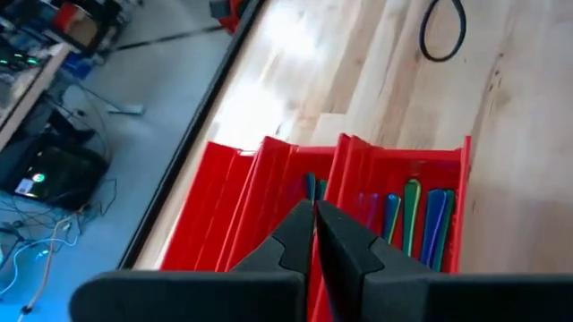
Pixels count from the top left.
how far away is pixel (250, 241) from pixel (406, 78)
A) 0.31 m
B) 0.17 m
=> A)
Tell me how much more distant pixel (173, 88) is than pixel (406, 78).
A) 2.18 m
B) 4.32 m
=> A)
Pixel (81, 216) — depth?
A) 2.50 m
B) 5.32 m
=> A)
does pixel (250, 241) sit further than 0.21 m away from the lens
A) Yes
B) No
=> A)
how far away is pixel (154, 28) from pixel (173, 88)
A) 1.47 m
B) 0.84 m
=> A)
Tell me the distance between the camera and pixel (467, 203).
A) 0.31 m
B) 0.15 m
C) 0.21 m
D) 0.45 m
=> A)
